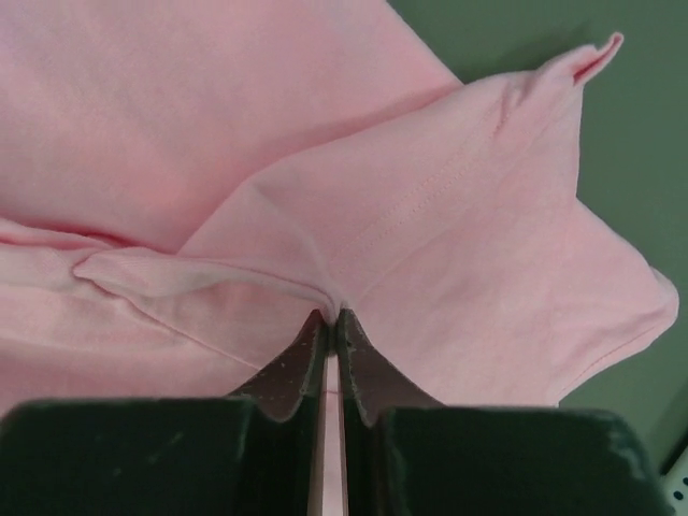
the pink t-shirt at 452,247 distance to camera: 7.0in
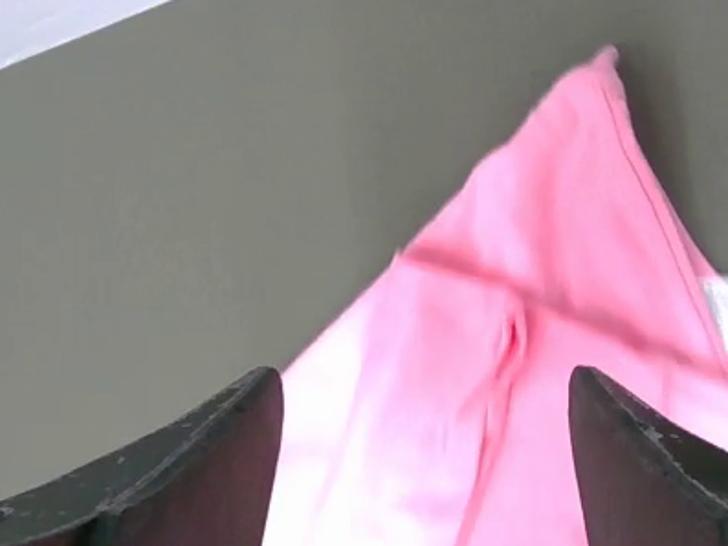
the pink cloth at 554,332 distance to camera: 9.4in
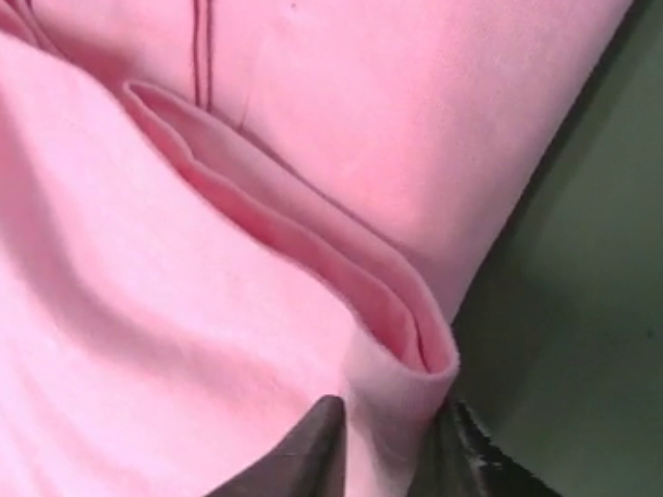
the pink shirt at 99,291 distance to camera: 7.7in
